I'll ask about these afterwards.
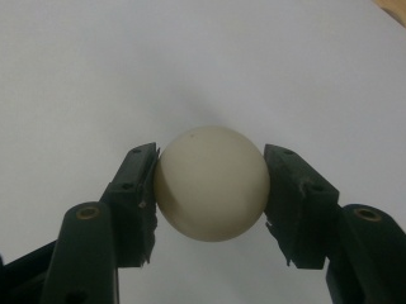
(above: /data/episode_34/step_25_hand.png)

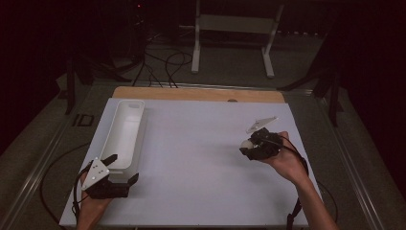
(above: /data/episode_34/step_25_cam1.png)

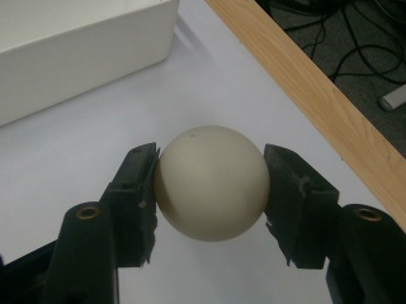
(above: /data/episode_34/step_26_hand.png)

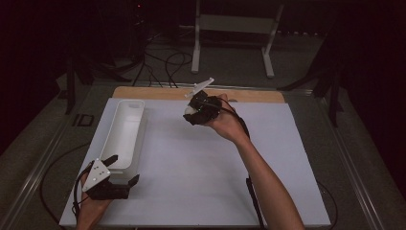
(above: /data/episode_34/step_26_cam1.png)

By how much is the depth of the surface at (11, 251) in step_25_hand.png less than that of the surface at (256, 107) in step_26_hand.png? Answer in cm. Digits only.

15.9

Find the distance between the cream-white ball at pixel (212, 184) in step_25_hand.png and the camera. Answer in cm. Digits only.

8.4

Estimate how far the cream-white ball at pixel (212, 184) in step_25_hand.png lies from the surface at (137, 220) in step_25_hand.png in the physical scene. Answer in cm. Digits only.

2.5

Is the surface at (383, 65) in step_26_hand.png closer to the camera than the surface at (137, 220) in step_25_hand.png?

nope

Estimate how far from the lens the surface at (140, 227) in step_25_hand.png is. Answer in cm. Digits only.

7.6

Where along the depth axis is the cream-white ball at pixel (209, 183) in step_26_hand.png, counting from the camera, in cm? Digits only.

8.2

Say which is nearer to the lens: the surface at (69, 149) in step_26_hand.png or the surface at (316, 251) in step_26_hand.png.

surface at (316, 251) in step_26_hand.png

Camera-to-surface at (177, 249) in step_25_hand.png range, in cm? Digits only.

20.7

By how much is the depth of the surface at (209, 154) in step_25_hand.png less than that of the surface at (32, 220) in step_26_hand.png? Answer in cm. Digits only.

14.8

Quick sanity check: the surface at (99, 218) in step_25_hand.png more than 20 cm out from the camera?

nope

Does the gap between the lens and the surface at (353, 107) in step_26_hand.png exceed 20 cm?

yep

